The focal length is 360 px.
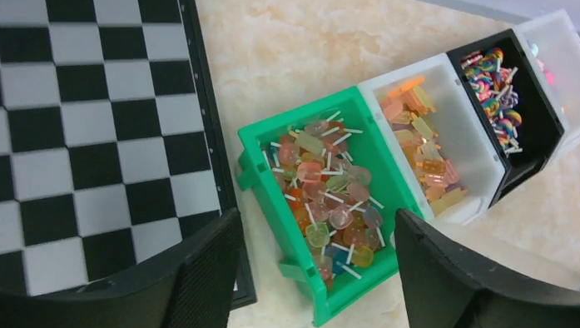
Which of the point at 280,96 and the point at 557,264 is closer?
the point at 280,96

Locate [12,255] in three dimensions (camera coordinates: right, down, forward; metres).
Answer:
(-0.199, 0.066, 0.272)

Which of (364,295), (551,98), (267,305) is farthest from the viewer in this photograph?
(551,98)

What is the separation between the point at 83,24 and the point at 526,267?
55.8cm

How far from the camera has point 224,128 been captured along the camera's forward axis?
1.181 ft

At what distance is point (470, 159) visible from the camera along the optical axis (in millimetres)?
380

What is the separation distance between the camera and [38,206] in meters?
0.284

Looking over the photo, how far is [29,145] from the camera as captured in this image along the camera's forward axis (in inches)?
11.49

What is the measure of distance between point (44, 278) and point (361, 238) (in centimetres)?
25.7

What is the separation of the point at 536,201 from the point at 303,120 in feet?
1.236

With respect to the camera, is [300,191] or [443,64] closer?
[300,191]

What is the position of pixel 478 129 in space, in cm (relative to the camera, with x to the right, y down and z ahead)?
(19.7, -3.6, 36.1)

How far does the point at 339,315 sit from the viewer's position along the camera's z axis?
0.353 metres

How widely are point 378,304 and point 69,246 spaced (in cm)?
28.5

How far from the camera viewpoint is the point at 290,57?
0.405 m

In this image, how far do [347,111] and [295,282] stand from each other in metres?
0.172

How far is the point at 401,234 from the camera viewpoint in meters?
0.132

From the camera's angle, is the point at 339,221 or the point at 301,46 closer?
the point at 339,221

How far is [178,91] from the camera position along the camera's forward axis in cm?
33.7

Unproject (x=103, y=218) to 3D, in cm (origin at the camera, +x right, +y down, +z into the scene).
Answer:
(-14.7, 4.3, 29.5)

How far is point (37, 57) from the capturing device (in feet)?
1.013

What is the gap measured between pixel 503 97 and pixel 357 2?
0.217 m

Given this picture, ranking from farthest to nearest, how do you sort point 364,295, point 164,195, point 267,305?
point 364,295 → point 267,305 → point 164,195
